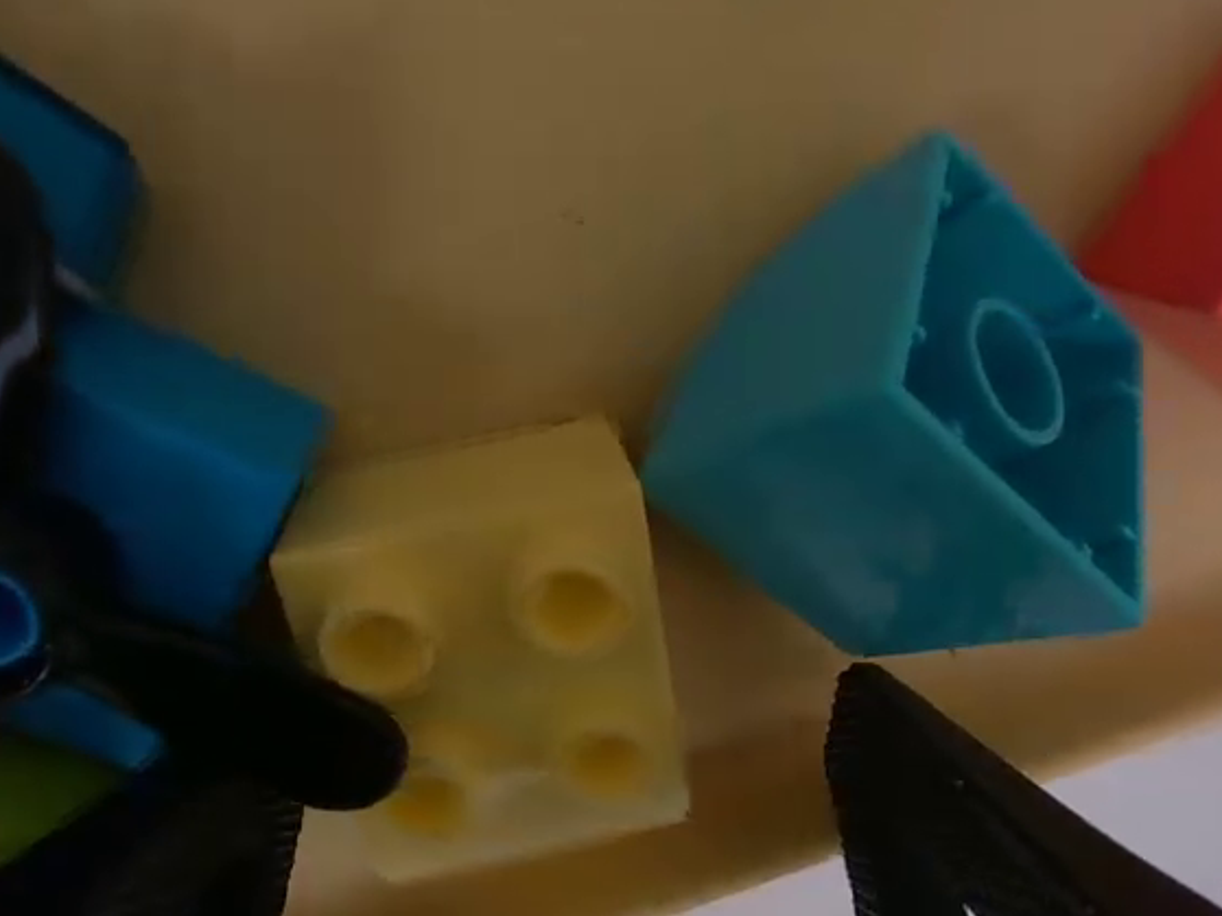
If the frame stays fixed, which way must the picture move to put the red block at column 1172, row 245 in the centre, right or left?
=> Left
Does nudging the teal block at column 901, row 427 on its left side, as the camera sees it, move it farther or closer, relative to the pale yellow block at column 468, row 584?
=> Farther
After turning the picture upside down, would the red block at column 1172, row 245 end up nearer the bottom edge than the pale yellow block at column 468, row 584?
=> Yes
Told to pick the object farther left in the photo, which should the robot choose: the red block at column 1172, row 245 or the teal block at column 901, row 427?
=> The teal block
